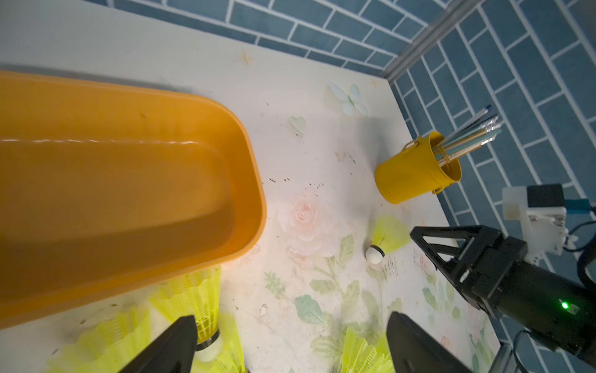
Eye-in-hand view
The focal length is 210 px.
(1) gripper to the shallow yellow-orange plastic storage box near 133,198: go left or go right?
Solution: left
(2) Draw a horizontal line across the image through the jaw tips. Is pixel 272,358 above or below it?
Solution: below
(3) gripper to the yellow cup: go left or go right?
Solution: right
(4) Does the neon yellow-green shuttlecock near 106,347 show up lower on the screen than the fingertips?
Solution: yes
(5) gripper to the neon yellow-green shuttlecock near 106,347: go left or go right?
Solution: left
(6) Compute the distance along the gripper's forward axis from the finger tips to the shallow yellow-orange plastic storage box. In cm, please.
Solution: 13.6
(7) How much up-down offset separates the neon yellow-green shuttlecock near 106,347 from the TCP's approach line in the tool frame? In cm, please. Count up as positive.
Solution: -10.0
